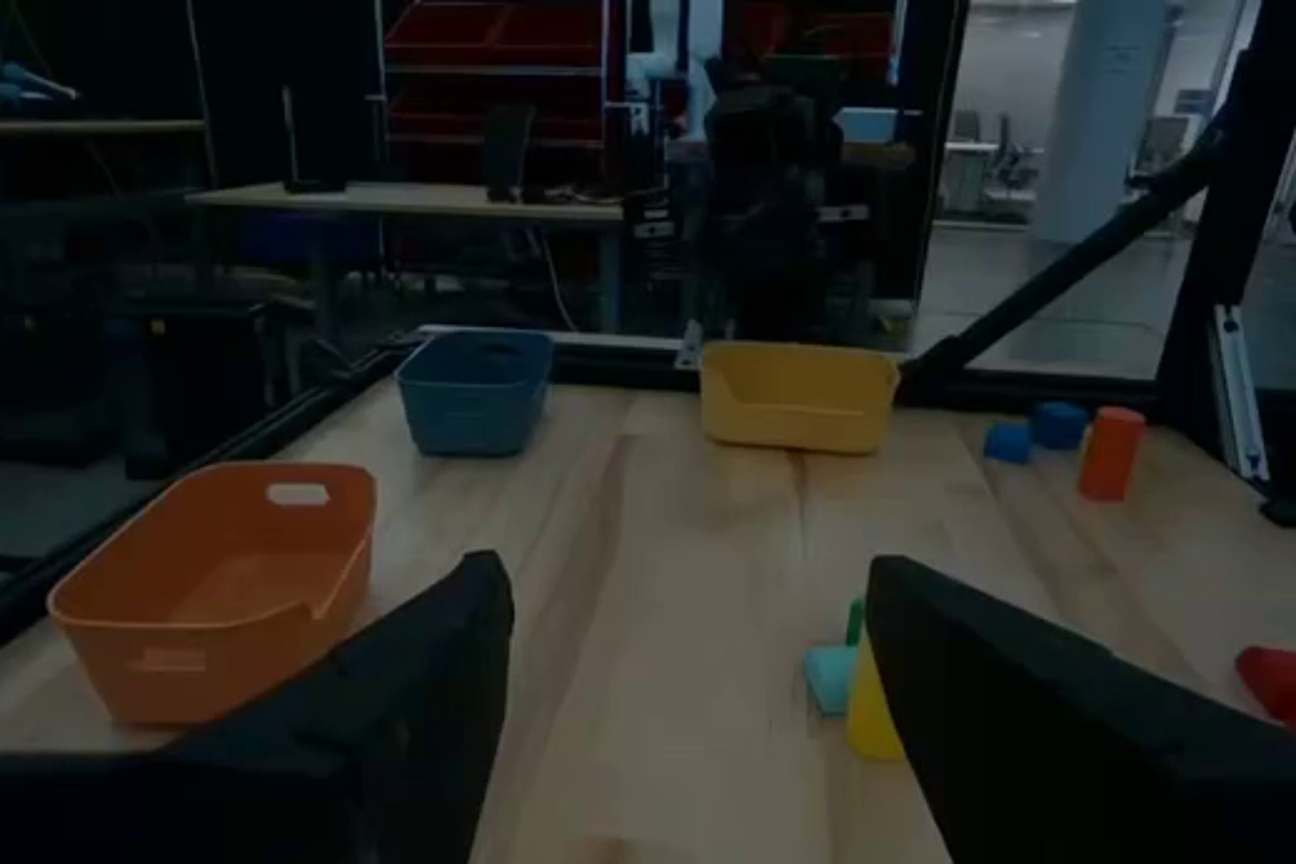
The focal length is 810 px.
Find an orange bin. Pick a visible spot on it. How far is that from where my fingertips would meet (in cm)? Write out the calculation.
Where the fingertips would meet: pixel (705, 599), depth ≈ 11.0 cm
Orange bin: pixel (216, 595), depth ≈ 41.6 cm
Forward = object depth - fingertip depth = 41.6 - 11.0 = 30.6 cm
Right of the fingertips ≈ -22.4 cm
Down from the fingertips ≈ 5.2 cm
Distance = √(forward² + right² + down²) = √(30.6² + (-22.4)² + 5.2²) = 38.3 cm
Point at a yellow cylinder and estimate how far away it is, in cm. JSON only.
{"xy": [870, 732], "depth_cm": 32.5}
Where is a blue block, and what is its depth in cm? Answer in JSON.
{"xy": [1010, 435], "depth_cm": 61.9}
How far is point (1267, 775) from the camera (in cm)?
5.2
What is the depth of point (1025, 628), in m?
0.082
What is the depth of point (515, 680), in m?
0.369
